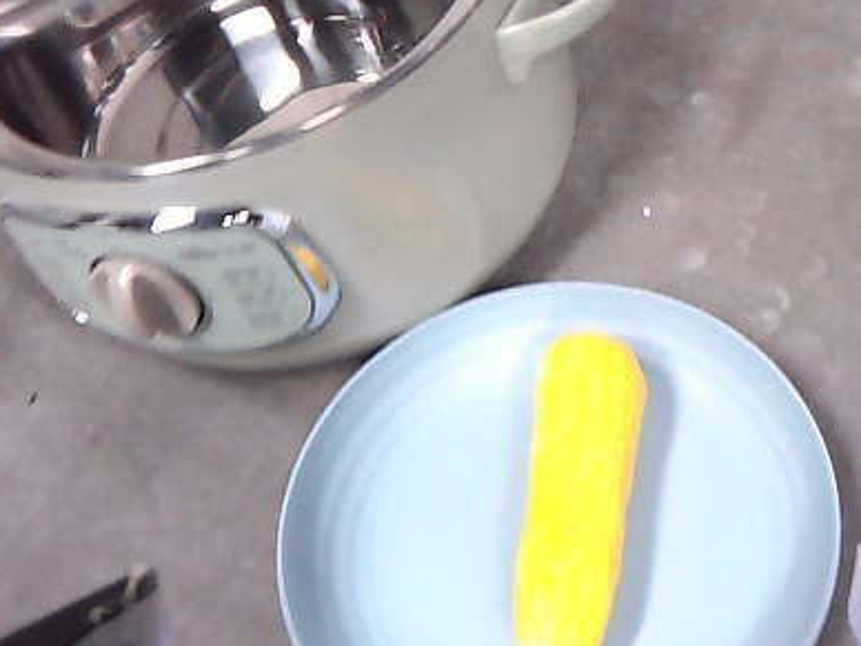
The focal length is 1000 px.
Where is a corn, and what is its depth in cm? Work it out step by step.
Position in the image: (580, 505)
Edges: (526, 504), (627, 516)
Span in the image = √((627 - 526)² + (516 - 504)²) = 102 px
True span ≈ 3.5 cm
Distance = focal length · true span / span in the image = 1000 · 3.5 / 102 = 34.3 cm
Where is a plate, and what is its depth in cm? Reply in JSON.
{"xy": [391, 540], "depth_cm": 38.2}
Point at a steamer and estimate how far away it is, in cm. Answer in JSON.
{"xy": [413, 185], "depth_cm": 35.4}
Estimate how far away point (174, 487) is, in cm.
41.9
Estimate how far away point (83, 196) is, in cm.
33.5
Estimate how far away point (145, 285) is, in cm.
35.4
